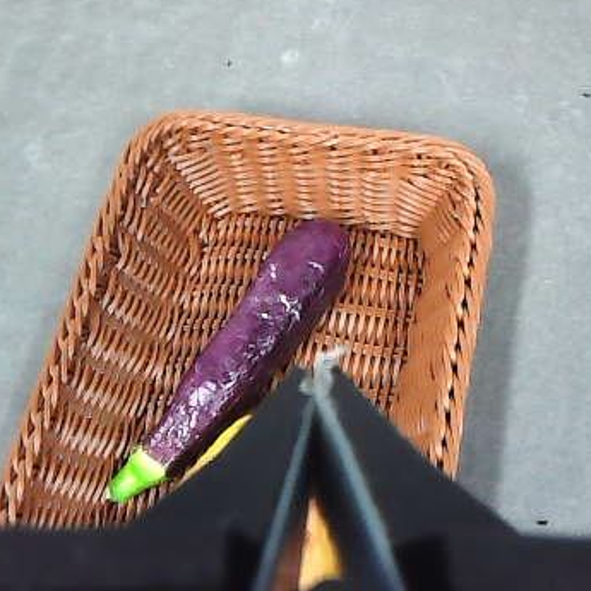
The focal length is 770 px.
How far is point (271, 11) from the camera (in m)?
0.52
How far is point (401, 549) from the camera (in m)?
0.07
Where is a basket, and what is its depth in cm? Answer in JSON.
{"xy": [441, 288], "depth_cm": 37.7}
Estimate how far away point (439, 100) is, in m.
0.47
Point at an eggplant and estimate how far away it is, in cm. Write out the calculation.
Pixel: (247, 343)
Edge pixels: (158, 483), (338, 225)
Size in pixels = sqrt((338 - 158)^2 + (483 - 225)^2) = 315 px
True size ≈ 15.0 cm
Distance from the camera = focal length * true size / size in pixels = 770 * 15.0 / 315 = 36.7 cm
